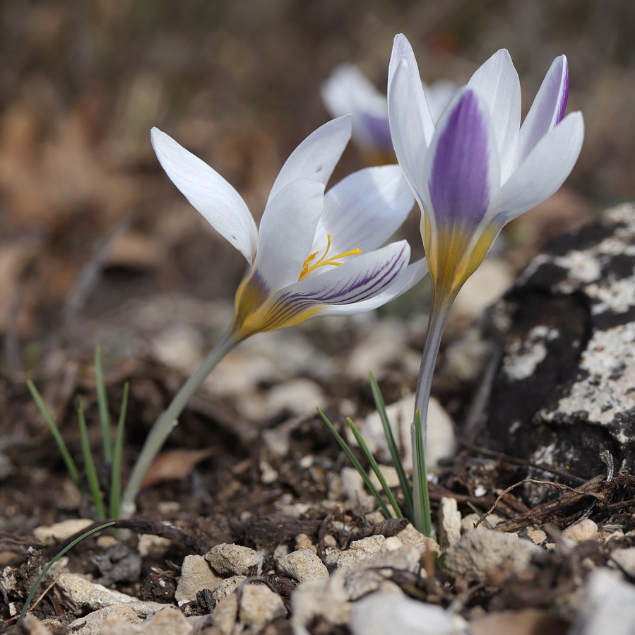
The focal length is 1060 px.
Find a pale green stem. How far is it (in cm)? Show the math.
Pixel: (426, 392)
Endpoints: (414, 516), (438, 297)
Apparent size = √((438 − 414)² + (516 − 297)²) = 220 px
Actual size ≈ 4.1 cm
Distance from the camera = focal length × actual size ÷ apparent size = 1060 × 4.1 ÷ 220 = 19.8 cm
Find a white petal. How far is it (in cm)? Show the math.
Pixel: (409, 113)
Endpoints: (399, 33), (419, 198)
Apparent size = √((419 − 399)² + (198 − 33)²) = 166 px
Actual size ≈ 2.8 cm
Distance from the camera = focal length × actual size ÷ apparent size = 1060 × 2.8 ÷ 166 = 17.9 cm
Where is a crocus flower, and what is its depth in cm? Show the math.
Pixel: (475, 169)
Endpoints: (419, 509), (506, 50)
Apparent size = √((506 − 419)² + (509 − 50)²) = 467 px
Actual size ≈ 8.0 cm
Distance from the camera = focal length × actual size ÷ apparent size = 1060 × 8.0 ÷ 467 = 18.2 cm
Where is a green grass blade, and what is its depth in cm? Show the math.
Pixel: (392, 445)
Endpoints: (371, 374), (412, 518)
Apparent size = √((412 − 371)² + (518 − 374)²) = 150 px
Actual size ≈ 2.8 cm
Distance from the camera = focal length × actual size ÷ apparent size = 1060 × 2.8 ÷ 150 = 19.8 cm
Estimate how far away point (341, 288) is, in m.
0.192
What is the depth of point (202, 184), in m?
0.196
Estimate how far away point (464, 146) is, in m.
0.174
